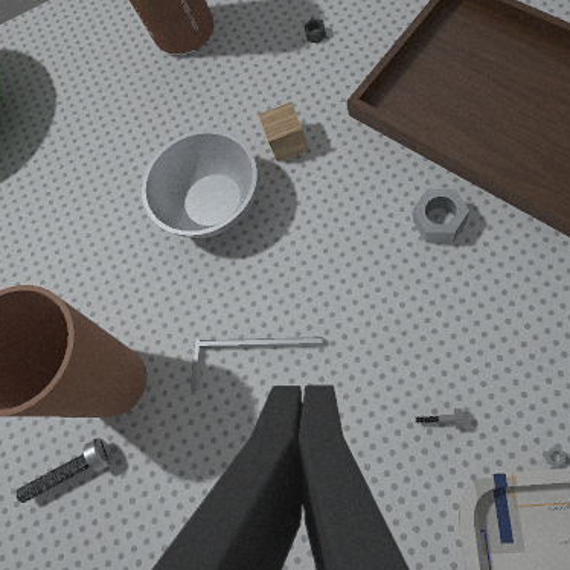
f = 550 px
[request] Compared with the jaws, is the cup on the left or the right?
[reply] Left.
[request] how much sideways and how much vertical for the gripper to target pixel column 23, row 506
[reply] 0.198 m left / 0.199 m down.
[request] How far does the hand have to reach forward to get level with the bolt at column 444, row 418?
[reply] 0.176 m.
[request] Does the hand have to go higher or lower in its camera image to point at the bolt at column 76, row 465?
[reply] Down.
